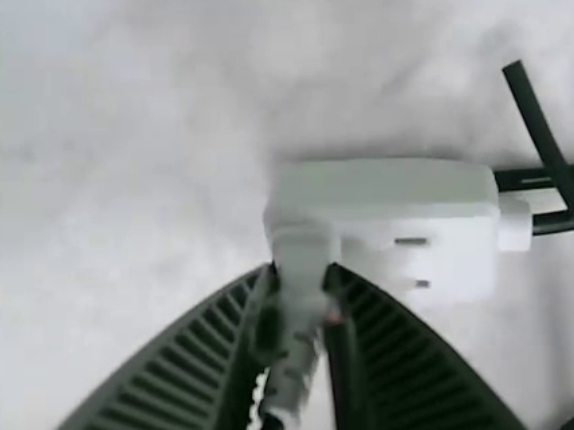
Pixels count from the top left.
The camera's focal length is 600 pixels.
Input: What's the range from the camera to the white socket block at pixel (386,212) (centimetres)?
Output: Around 12.2 centimetres.
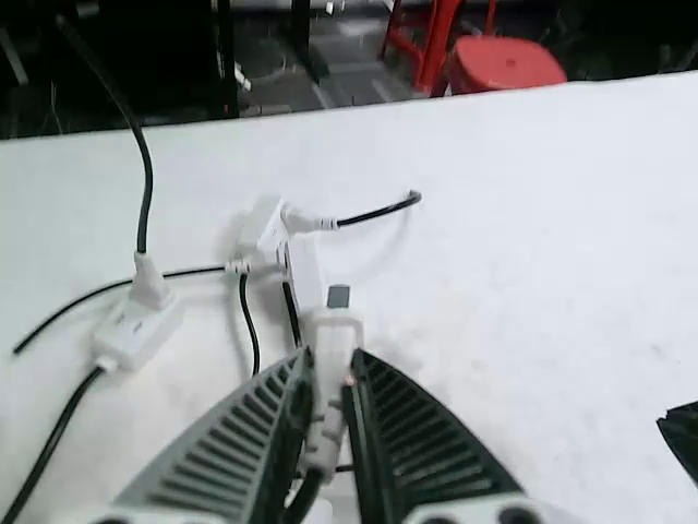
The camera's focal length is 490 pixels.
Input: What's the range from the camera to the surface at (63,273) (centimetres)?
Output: Around 32.2 centimetres.
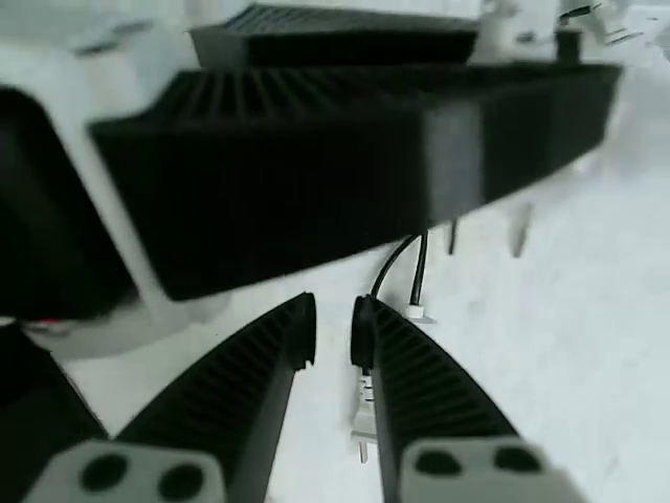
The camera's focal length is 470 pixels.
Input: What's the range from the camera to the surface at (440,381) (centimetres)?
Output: Around 9.9 centimetres.
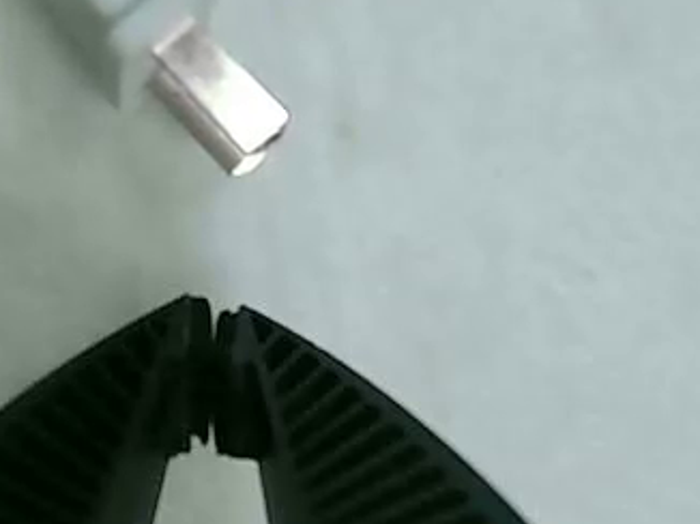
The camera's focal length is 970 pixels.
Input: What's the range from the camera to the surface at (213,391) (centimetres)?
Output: Around 12.0 centimetres.
